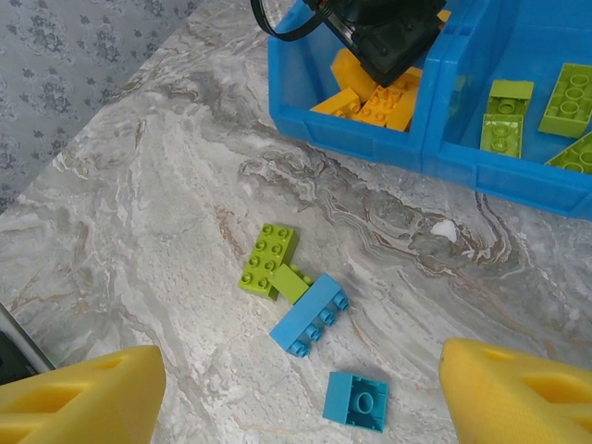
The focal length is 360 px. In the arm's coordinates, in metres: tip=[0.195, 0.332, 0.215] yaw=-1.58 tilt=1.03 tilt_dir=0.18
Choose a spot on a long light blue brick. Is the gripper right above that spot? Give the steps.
Long light blue brick: pixel (310, 316)
Spot straight below the gripper: (384, 411)
Offset right in the picture ≈ -0.043 m
Offset up in the picture ≈ 0.064 m
Picture right, in the arm's axes = (cos(yaw), sin(yaw)) = (cos(-1.58), sin(-1.58)) = (-0.009, -1.000)
Picture up, in the arm's axes = (-sin(yaw), cos(yaw)) = (1.000, -0.009)
Move = offset right · picture right + offset up · picture up = -0.043 · (-0.009, -1.000) + 0.064 · (1.000, -0.009) = (0.064, 0.042) m
New position = tip + move = (0.195, 0.332) + (0.064, 0.042) = (0.259, 0.374) m
Length of the move = √(0.064² + 0.042²) = 0.077 m
Lined up (within 0.02 m)? 0.077 ≥ 0.02, so no
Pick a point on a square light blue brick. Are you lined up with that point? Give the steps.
Square light blue brick: pixel (356, 400)
Spot straight below the gripper: (384, 411)
Offset right in the picture ≈ -0.015 m
Offset up in the picture ≈ 0.007 m
Picture right, in the arm's axes = (cos(yaw), sin(yaw)) = (cos(-1.58), sin(-1.58)) = (-0.009, -1.000)
Picture up, in the arm's axes = (-sin(yaw), cos(yaw)) = (1.000, -0.009)
Move = offset right · picture right + offset up · picture up = -0.015 · (-0.009, -1.000) + 0.007 · (1.000, -0.009) = (0.007, 0.015) m
New position = tip + move = (0.195, 0.332) + (0.007, 0.015) = (0.202, 0.347) m
Length of the move = √(0.007² + 0.015²) = 0.017 m
Lined up (within 0.02 m)? 0.017 < 0.02, so yes
